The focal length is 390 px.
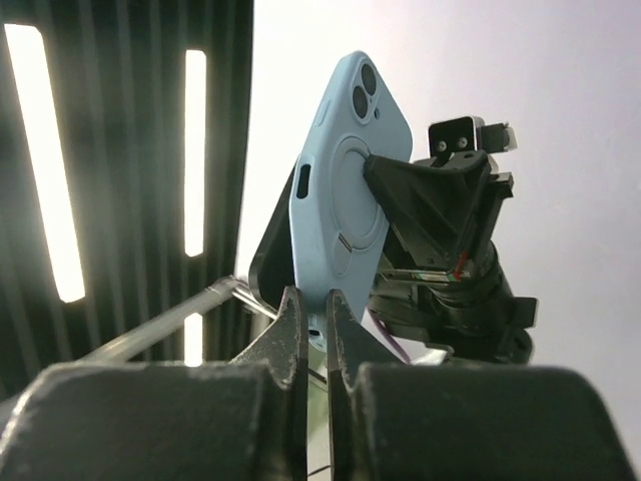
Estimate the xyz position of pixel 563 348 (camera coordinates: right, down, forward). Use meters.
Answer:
(0.404, 0.175, 0.657)

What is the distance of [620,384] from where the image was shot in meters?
0.627

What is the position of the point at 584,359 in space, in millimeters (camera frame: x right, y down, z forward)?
(431, 190, 643)

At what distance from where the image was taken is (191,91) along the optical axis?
6.393ft

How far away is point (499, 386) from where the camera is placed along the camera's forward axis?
3.4 centimetres

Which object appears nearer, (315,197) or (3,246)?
(315,197)

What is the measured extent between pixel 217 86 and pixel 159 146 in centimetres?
47.7

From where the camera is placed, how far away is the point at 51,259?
169.7cm

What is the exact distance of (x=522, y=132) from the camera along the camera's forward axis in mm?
572

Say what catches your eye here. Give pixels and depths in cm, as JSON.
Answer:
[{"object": "case", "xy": [336, 200], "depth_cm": 17.7}]

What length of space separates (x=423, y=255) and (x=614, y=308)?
0.531m

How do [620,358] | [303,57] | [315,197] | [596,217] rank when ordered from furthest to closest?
[303,57]
[620,358]
[596,217]
[315,197]

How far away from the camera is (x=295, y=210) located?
0.163 meters

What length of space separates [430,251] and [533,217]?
46.3 centimetres

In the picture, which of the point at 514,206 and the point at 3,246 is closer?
the point at 514,206

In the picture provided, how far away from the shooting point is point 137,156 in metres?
1.909

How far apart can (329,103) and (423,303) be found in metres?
0.209

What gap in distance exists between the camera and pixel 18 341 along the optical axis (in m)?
1.732
